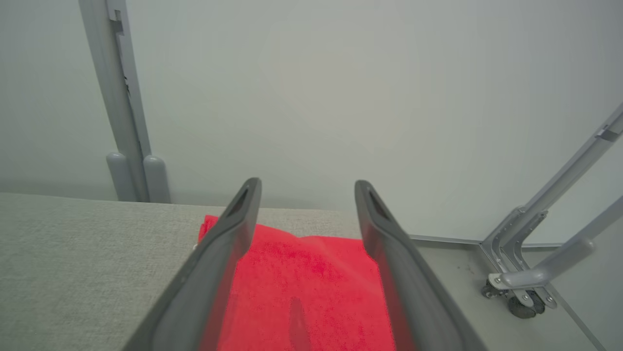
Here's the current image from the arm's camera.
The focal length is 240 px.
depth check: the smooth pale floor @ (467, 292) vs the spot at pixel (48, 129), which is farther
The smooth pale floor @ (467, 292) is more distant.
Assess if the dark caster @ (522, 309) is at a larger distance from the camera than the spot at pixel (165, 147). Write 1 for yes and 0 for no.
1
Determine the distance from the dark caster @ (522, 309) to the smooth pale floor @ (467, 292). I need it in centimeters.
Somewhere around 12.4 cm.
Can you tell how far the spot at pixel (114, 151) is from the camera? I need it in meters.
It's roughly 0.458 m from the lens.
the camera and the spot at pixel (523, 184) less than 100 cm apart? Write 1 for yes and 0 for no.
1
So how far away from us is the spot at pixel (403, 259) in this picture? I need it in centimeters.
About 6.9 cm.
